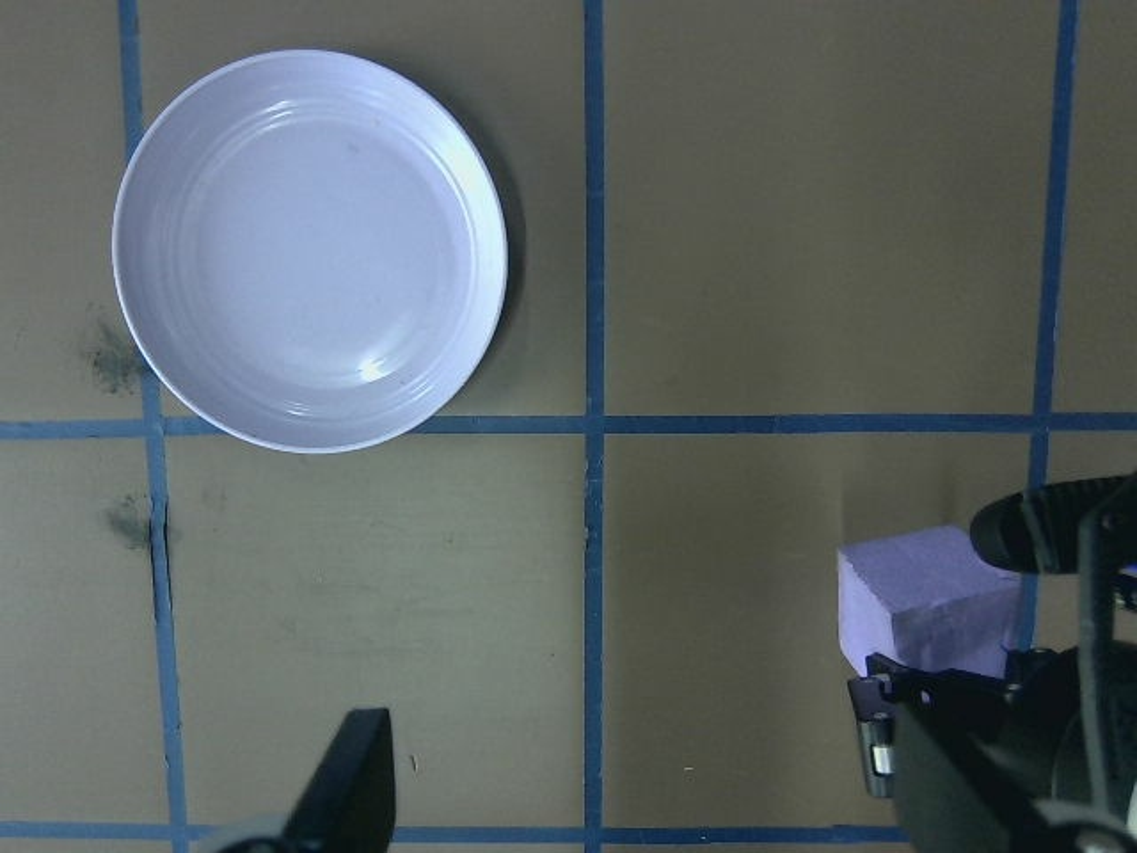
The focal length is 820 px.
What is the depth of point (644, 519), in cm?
45.0
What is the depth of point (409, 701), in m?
0.46
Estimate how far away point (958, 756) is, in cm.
12.4
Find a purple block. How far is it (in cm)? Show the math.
Position in the image: (921, 603)
Edges: (838, 599), (1018, 602)
Size in the image = √((1018 − 838)² + (602 − 599)²) = 180 px
Real size ≈ 8.3 cm
Depth = focal length × real size ÷ size in the image = 820 × 8.3 ÷ 180 = 37.8 cm
